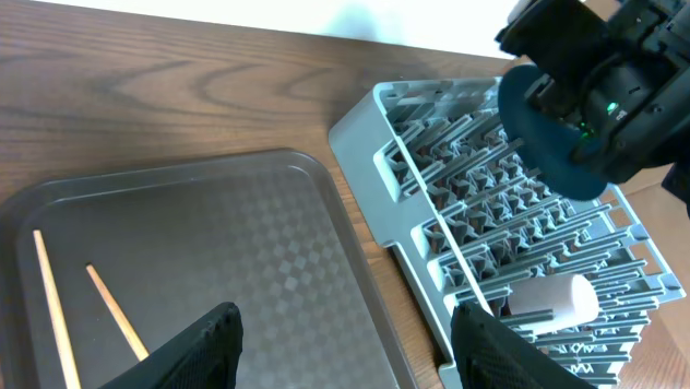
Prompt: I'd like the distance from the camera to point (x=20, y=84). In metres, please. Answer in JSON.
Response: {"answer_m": 0.314}

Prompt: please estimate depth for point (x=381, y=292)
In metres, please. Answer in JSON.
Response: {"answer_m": 0.411}

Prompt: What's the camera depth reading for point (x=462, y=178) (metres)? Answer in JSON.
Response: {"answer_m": 0.544}

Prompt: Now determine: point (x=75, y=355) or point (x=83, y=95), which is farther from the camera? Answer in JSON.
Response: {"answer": "point (x=83, y=95)"}

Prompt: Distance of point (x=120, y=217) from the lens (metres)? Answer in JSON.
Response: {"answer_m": 0.308}

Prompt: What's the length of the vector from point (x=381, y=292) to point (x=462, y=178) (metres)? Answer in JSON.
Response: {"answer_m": 0.236}

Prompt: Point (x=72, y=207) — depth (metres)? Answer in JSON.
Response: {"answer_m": 0.294}

